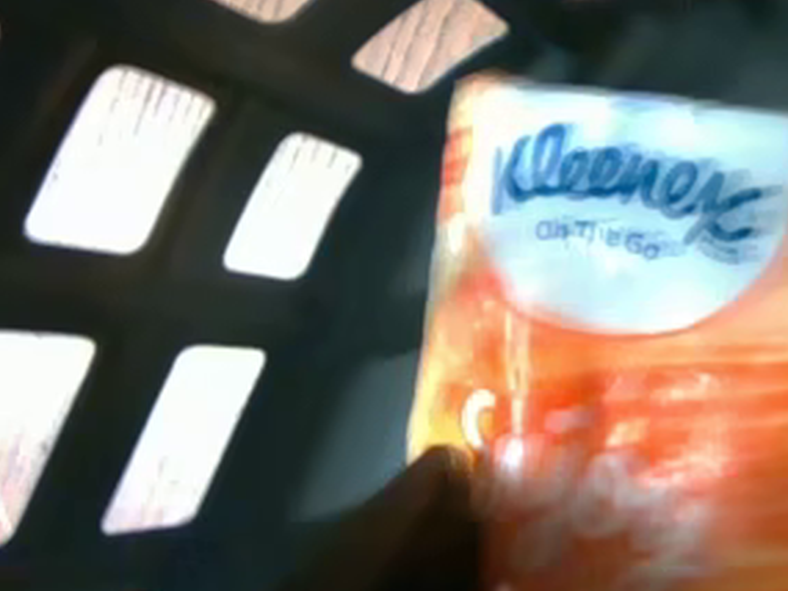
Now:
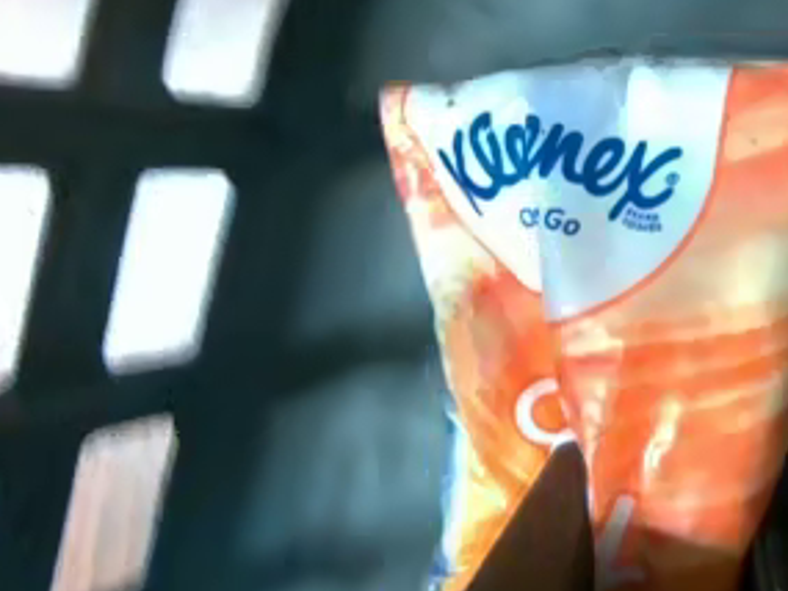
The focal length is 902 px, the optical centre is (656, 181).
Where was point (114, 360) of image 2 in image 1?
[110, 527]
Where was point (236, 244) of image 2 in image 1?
[258, 415]
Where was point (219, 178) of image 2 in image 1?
[257, 356]
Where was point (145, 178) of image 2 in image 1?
[185, 354]
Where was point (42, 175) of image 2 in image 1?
[90, 344]
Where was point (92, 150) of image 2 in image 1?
[142, 321]
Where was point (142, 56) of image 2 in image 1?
[211, 235]
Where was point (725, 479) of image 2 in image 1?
moved
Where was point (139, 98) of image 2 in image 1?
[199, 273]
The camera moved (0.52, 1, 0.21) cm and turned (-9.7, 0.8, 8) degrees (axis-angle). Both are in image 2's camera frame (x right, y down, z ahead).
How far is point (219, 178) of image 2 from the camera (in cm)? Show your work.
Same point in image 1: (257, 356)
Lens distortion: small
Corrected for the turn = (257, 356) rotated by (9.7, -0.8, -8) degrees = (269, 256)
Shift in y = 256 - 178 = 78 px
Pixels from centre = 256 - 181 = 75 px
Depth = (focal length * move down - pixels from centre * move ahead) / shift = (902 * 1 - 75 * 0.21) / 78 = (902 - 15.75) / 78 = 886.25 / 78 = 11.4 cm
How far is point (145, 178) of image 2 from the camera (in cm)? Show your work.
Same point in image 1: (185, 354)
Lens distortion: small
Corrected for the turn = (185, 354) rotated by (9.7, -0.8, -8) degrees = (198, 264)
Shift in y = 264 - 178 = 86 px
Pixels from centre = 264 - 181 = 83 px
Depth = (focal length * move down - pixels from centre * move ahead) / shift = (902 * 1 - 83 * 0.21) / 86 = (902 - 17.43) / 86 = 884.57 / 86 = 10.3 cm
